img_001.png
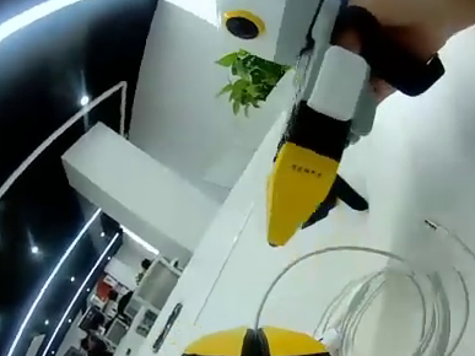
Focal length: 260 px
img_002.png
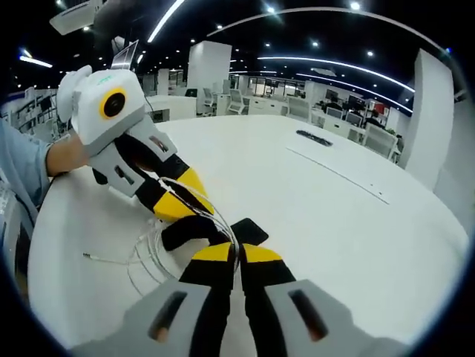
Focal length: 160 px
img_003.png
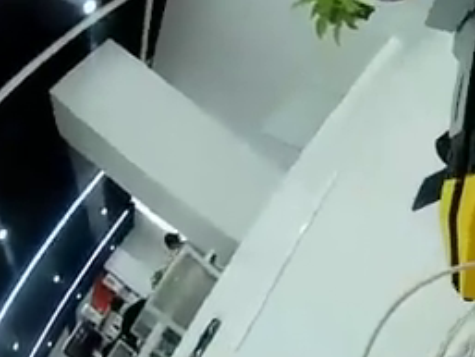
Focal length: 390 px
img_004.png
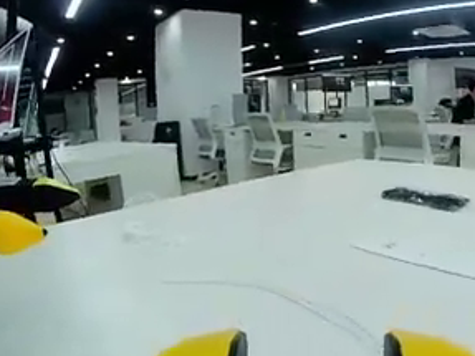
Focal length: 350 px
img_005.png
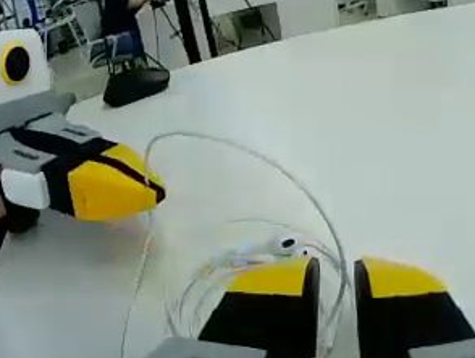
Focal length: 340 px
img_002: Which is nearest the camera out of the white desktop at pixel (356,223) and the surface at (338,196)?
the white desktop at pixel (356,223)
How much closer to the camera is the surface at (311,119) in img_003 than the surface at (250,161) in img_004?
2167 mm
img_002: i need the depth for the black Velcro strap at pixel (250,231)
157 mm
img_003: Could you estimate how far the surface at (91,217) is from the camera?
4914 mm
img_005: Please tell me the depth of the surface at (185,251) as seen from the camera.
201 mm
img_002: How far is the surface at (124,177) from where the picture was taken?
115 mm
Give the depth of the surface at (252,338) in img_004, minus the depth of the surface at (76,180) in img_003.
-4096 mm
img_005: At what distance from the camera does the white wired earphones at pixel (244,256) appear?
187 mm
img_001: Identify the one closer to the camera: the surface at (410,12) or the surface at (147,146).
the surface at (410,12)
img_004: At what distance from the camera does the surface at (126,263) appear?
398 mm
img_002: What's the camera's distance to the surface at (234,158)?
312 mm
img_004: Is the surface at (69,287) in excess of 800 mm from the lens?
no
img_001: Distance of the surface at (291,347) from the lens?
78 mm
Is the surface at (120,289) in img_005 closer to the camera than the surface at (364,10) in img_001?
no
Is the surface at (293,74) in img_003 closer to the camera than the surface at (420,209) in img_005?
no
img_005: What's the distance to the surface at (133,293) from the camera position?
181 mm
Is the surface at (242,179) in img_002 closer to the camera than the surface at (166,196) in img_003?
yes
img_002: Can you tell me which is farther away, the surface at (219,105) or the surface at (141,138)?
the surface at (219,105)
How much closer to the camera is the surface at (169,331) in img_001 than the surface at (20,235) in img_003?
3444 mm
